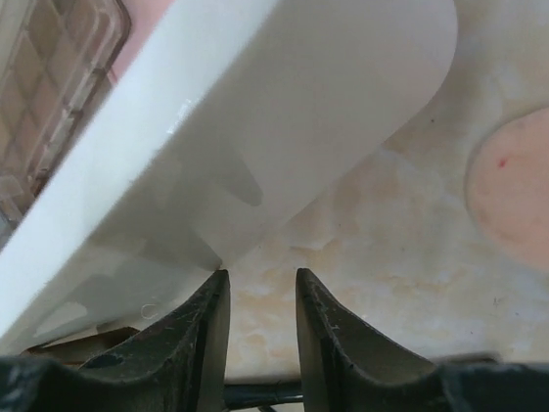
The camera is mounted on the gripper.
Depth-wise, pixel <244, 320> or pixel <463, 295>: which comes first?
pixel <463, 295>
how far between pixel <471, 345> and pixel <244, 320>
approx. 118 mm
From where the camera sits, does pixel <187, 87> lie nearer than pixel <305, 291>?
yes
What is the distance between the camera and pixel <171, 334>?
approx. 88 mm
